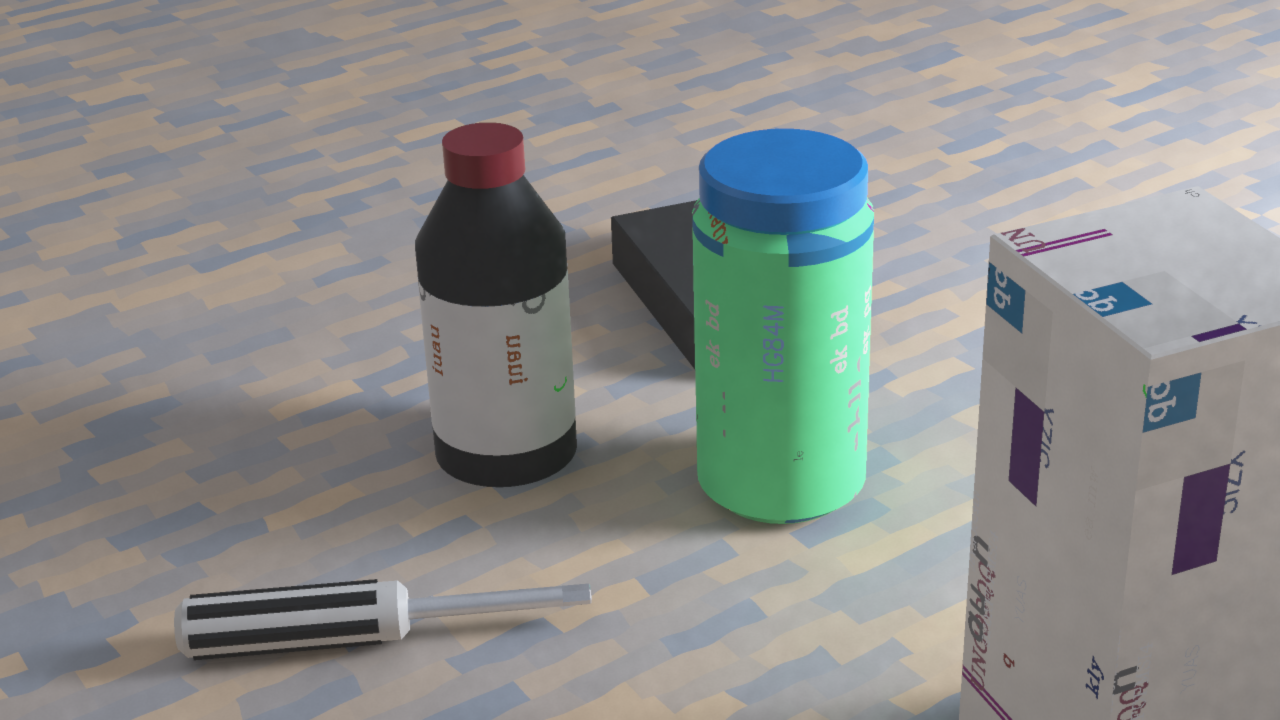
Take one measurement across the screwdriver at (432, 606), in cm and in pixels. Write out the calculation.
Real size ~ 14.3 cm
Edges: (174, 629), (590, 593)
Size in the image = sqrt((590 - 174)**2 + (629 - 593)**2) = 418 px
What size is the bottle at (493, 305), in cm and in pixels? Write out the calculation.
Real size ~ 14.2 cm
Edges: (482, 123), (505, 486)
Size in the image = sqrt((505 - 482)**2 + (486 - 123)**2) = 364 px
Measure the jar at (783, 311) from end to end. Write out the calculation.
Real size ~ 14.6 cm
Edges: (783, 128), (783, 523)
Size in the image = 523 - 128 = 395 px
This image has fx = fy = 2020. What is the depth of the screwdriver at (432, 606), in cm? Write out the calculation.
Distance = focal length * real size / size in the image = 2020 * 14.3 / 418 = 69.1 cm
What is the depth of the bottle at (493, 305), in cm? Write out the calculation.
Distance = focal length * real size / size in the image = 2020 * 14.2 / 364 = 78.8 cm
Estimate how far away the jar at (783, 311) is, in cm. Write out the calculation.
Distance = focal length * real size / size in the image = 2020 * 14.6 / 395 = 74.7 cm
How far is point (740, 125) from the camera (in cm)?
107.7
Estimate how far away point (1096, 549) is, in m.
0.553
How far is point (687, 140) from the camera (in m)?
1.063
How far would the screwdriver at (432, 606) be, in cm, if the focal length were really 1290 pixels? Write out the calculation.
Distance = focal length * real size / size in the image = 1290 * 14.3 / 418 = 44.1 cm
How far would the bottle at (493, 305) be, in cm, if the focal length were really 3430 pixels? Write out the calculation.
Distance = focal length * real size / size in the image = 3430 * 14.2 / 364 = 133.8 cm
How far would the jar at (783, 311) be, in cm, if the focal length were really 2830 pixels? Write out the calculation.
Distance = focal length * real size / size in the image = 2830 * 14.6 / 395 = 104.6 cm
